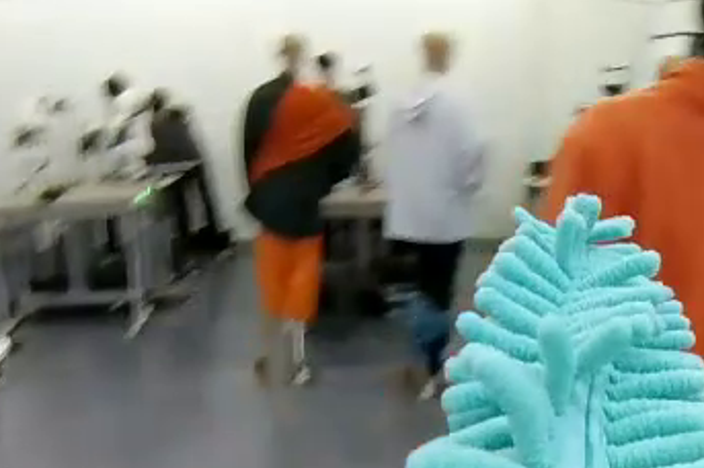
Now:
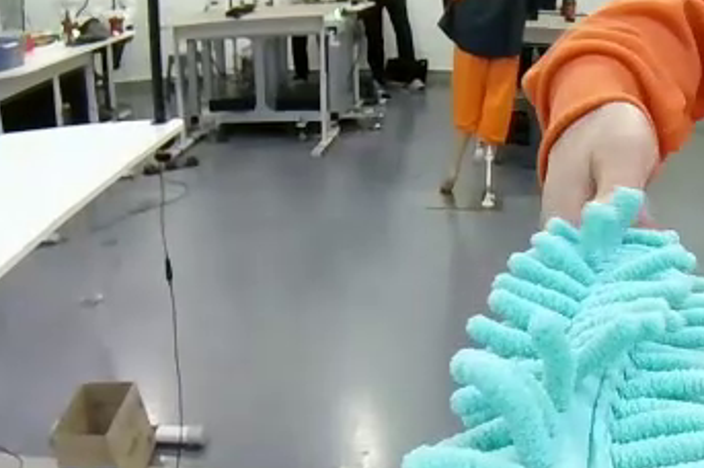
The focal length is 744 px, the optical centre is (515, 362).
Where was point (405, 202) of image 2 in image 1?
[221, 379]
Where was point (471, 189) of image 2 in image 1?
[283, 364]
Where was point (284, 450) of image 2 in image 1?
out of view
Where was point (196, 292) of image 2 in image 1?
out of view
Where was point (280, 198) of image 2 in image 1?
[101, 384]
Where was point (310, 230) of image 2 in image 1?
[134, 418]
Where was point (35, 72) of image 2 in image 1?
out of view
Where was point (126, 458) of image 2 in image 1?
out of view
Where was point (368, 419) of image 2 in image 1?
out of view
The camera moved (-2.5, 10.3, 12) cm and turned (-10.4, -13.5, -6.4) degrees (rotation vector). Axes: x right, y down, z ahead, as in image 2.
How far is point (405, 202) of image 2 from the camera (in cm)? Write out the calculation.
Match in image 1: (221, 379)
Lens distortion: too large to triangulate
Depth ≈ 343.7 cm
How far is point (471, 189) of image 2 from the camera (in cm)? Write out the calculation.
Match in image 1: (283, 364)
Lens distortion: too large to triangulate
Depth ≈ 348.3 cm
